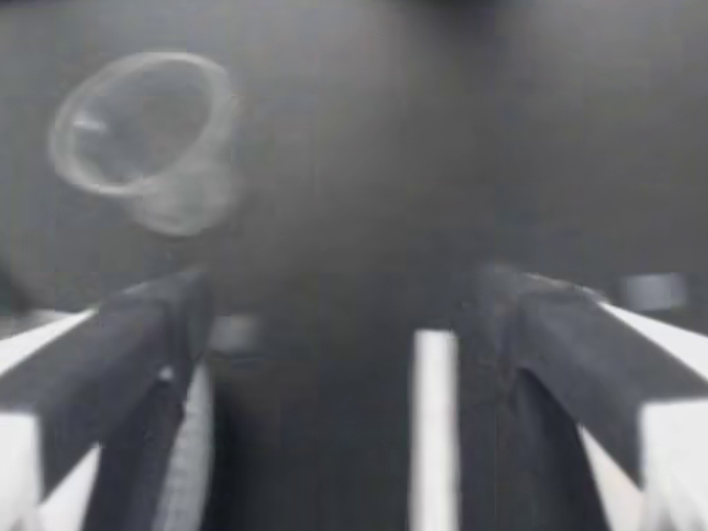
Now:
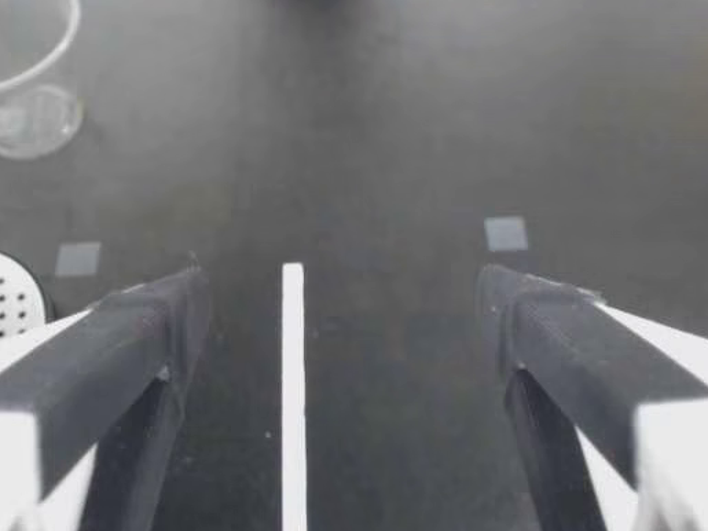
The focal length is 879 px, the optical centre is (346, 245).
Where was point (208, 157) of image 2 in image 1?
[347, 224]
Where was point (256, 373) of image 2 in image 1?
[404, 445]
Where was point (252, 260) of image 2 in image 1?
[395, 329]
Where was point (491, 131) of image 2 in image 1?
[632, 180]
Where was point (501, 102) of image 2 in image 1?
[641, 148]
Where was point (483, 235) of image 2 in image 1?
[628, 294]
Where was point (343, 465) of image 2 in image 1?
out of view
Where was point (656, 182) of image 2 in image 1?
out of view
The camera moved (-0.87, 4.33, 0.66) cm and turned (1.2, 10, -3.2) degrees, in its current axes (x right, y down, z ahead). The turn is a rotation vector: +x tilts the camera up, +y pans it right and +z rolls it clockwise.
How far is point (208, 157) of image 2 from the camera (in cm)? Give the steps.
Match in image 1: (347, 224)
Lens distortion: small
Without the rotation = (347, 224) rotated by (-1.2, -10, 3.2) degrees = (193, 238)
Shift in y = 238 - 157 = 81 px
Pixels from centre = 238 - 245 = -7 px
Depth = (focal length * move down - pixels from centre * move ahead) / shift = (879 * 4.33 - (-7) * 0.66) / 81 = (3806.07 - (-4.62)) / 81 = 3810.69 / 81 = 47.0 cm
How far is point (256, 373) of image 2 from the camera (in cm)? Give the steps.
Match in image 1: (404, 445)
Lens distortion: small
Without the rotation = (404, 445) rotated by (-1.2, -10, 3.2) degrees = (238, 464)
Shift in y = 464 - 373 = 91 px
Pixels from centre = 464 - 245 = 219 px
Depth = (focal length * move down - pixels from centre * move ahead) / shift = (879 * 4.33 - 219 * 0.66) / 91 = (3806.07 - 144.54) / 91 = 3661.53 / 91 = 40.2 cm
